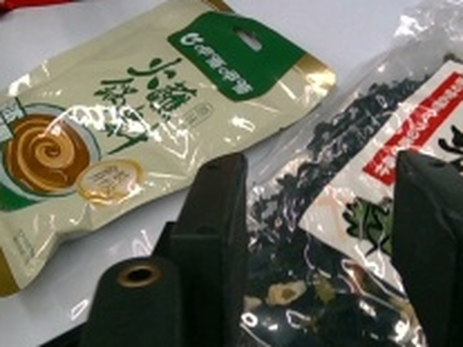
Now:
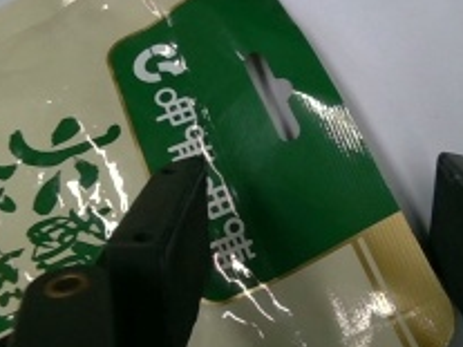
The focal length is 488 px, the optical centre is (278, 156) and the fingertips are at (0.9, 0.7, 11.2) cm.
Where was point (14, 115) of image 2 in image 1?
[126, 63]
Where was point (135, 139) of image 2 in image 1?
[189, 61]
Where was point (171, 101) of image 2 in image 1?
[202, 48]
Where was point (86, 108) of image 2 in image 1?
[162, 54]
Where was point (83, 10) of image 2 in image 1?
[149, 27]
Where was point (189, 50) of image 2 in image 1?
[205, 33]
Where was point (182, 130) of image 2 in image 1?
[210, 56]
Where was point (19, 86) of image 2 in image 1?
[125, 53]
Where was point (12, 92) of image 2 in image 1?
[121, 56]
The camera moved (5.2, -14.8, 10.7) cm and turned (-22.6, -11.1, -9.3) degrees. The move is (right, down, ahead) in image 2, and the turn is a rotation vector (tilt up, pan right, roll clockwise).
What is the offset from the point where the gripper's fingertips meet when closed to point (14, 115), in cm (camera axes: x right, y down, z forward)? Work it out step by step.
Match in image 1: (126, 63)
Lens distortion: small
With the camera's turn undone = (126, 63) rotated by (22.6, 11.1, 9.3) degrees = (244, -177)
Shift in y = -177 - 115 = -292 px
Pixels from centre = -177 - 156 = -333 px
Depth = (focal length * move down - pixels from centre * move ahead) / shift = (488 * (-14.8) - (-333) * 10.7) / (-292) = (-7222.4 - (-3563.1)) / (-292) = -3659.3 / (-292) = 12.5 cm
Right of the camera = (x - centre x) * depth / focal length = (14 - 278) * 12.5 / 488 = -6.8 cm
Down from the camera = (y - centre y) * depth / focal length = (115 - 156) * 12.5 / 488 = -1.1 cm
Offset = (right, down, depth) - fingertips = (-6.8, -1.1, 12.5) - (0.9, 0.7, 11.2) = (-7.7, -1.8, 1.3) cm
Between the fingers? no
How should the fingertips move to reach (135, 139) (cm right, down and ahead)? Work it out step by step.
Match in image 1: (189, 61)
Lens distortion: small
With the camera's turn undone = (189, 61) rotated by (22.6, 11.1, 9.3) degrees = (315, -173)
Shift in y = -173 - 139 = -312 px
Pixels from centre = -173 - 156 = -329 px
Depth = (focal length * move down - pixels from centre * move ahead) / shift = (488 * (-14.8) - (-329) * 10.7) / (-312) = (-7222.4 - (-3520.3)) / (-312) = -3702.1 / (-312) = 11.9 cm
Right of the camera = (x - centre x) * depth / focal length = (135 - 278) * 11.9 / 488 = -3.5 cm
Down from the camera = (y - centre y) * depth / focal length = (139 - 156) * 11.9 / 488 = -0.4 cm
Offset = (right, down, depth) - fingertips = (-3.5, -0.4, 11.9) - (0.9, 0.7, 11.2) = (-4.4, -1.1, 0.7) cm
Between the fingers? maybe
